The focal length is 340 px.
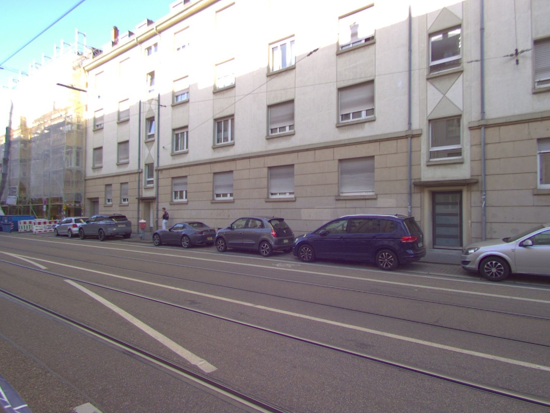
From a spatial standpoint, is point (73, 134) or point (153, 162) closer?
point (153, 162)

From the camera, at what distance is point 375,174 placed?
14747 mm

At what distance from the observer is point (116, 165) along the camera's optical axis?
2739 centimetres

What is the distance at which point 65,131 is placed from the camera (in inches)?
1158

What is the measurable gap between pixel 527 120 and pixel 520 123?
0.69 feet

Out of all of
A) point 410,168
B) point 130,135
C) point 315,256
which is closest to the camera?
point 315,256

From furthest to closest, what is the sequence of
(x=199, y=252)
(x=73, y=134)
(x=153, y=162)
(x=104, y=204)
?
(x=73, y=134), (x=104, y=204), (x=153, y=162), (x=199, y=252)

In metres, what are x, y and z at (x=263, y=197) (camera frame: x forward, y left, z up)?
(18.31, 0.62, 0.46)

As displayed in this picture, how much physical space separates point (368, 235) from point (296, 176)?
7.09 metres

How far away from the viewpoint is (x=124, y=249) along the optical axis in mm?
16145

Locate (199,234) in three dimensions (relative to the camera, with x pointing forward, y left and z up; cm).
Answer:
(1593, 350, -126)

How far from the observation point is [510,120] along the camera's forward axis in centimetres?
1187

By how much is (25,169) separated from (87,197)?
15538 mm

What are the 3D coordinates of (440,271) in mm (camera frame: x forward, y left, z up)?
(10221, -4833, -1836)

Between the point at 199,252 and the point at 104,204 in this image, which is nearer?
the point at 199,252

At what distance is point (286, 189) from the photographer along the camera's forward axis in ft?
58.1

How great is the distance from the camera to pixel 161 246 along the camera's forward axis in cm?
1768

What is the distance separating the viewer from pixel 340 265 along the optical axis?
450 inches

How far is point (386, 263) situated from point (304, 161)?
301 inches

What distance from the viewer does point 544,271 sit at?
827 centimetres

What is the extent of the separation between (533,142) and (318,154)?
26.4 ft

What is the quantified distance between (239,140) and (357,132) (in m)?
7.07

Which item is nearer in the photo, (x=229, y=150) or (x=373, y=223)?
(x=373, y=223)
